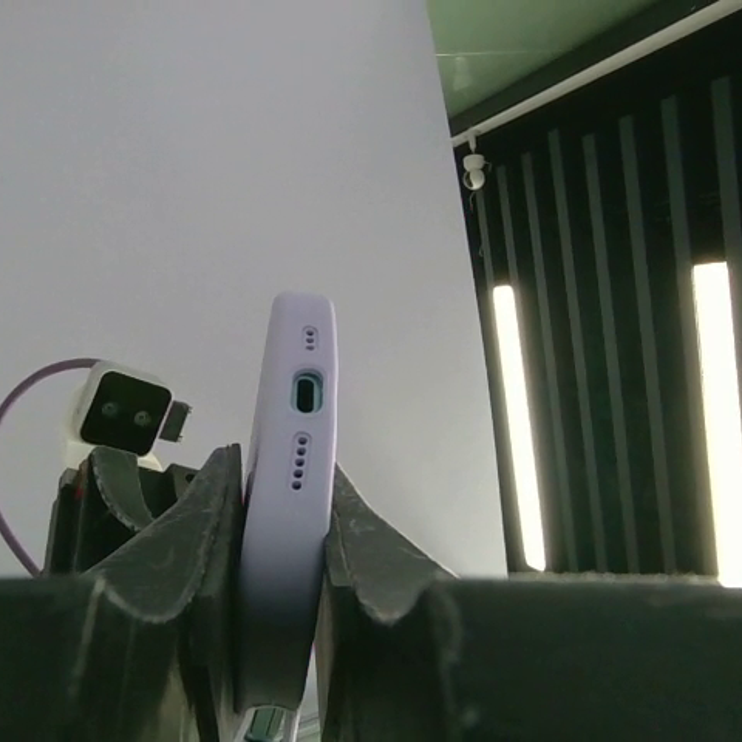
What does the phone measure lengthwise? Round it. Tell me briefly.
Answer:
Looks like 8 cm.
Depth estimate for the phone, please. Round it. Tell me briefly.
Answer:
Approximately 11 cm.
